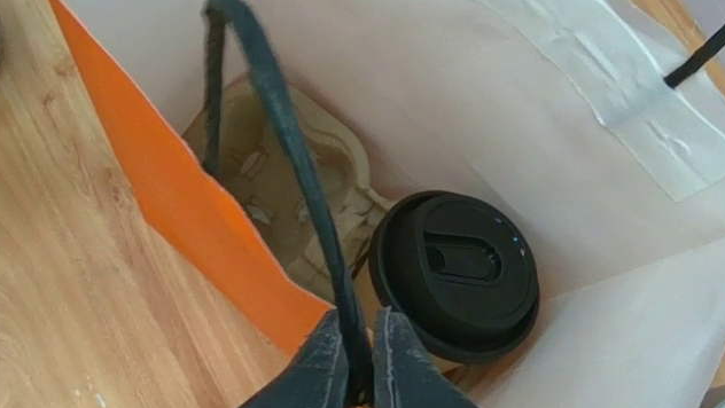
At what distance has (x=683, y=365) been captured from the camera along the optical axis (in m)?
0.23

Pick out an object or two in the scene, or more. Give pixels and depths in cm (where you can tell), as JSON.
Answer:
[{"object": "orange bag", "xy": [155, 203]}, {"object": "takeout coffee", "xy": [455, 273], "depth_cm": 34.2}]

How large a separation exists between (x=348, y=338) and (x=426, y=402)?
0.110ft

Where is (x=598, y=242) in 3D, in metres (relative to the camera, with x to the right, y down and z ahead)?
(0.105, 0.017, 0.328)

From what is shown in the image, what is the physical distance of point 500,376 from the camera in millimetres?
365

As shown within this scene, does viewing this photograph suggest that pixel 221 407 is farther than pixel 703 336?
Yes

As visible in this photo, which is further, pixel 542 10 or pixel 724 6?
pixel 724 6

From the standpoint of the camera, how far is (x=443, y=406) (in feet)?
0.30

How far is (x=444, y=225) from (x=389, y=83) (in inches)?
2.87

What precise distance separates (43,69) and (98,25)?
243mm

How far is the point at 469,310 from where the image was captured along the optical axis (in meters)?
0.33

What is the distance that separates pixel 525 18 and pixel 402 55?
77mm

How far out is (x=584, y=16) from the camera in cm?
25.0

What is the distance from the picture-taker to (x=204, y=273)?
1.402 ft

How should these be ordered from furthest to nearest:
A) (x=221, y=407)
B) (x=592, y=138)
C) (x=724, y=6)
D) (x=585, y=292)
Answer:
(x=724, y=6)
(x=221, y=407)
(x=585, y=292)
(x=592, y=138)

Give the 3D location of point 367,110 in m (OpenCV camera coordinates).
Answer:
(0.003, -0.048, 0.387)

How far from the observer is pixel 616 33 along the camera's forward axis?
246mm

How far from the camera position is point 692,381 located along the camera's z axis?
227 mm
